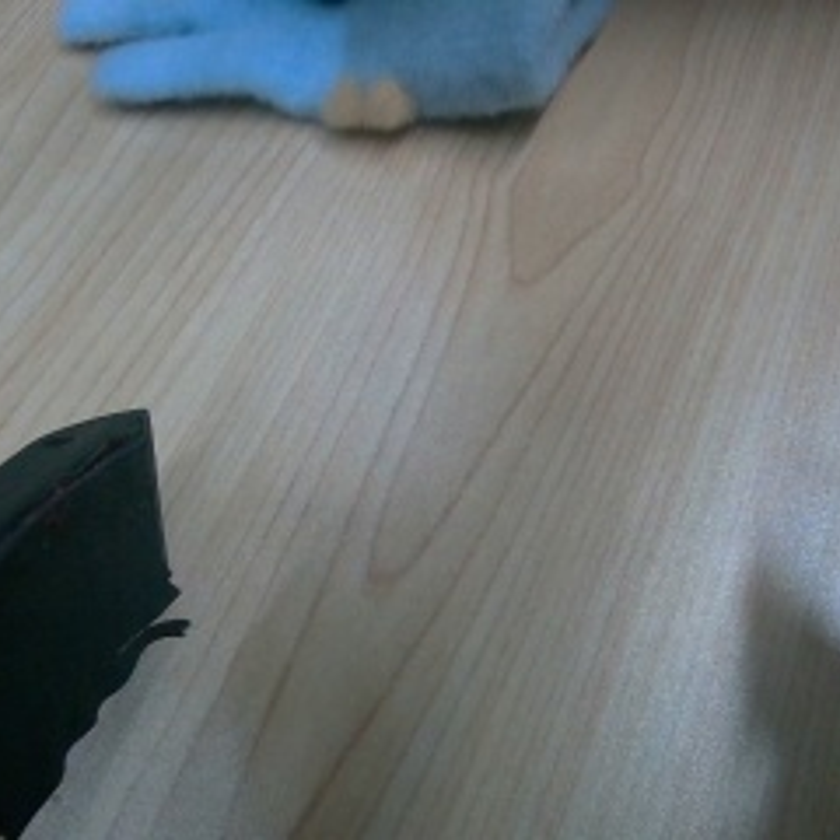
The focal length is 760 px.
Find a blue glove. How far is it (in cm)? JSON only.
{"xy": [355, 54], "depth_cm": 15.0}
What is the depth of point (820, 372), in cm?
12.2
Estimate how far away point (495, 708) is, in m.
0.100
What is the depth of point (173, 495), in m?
0.120
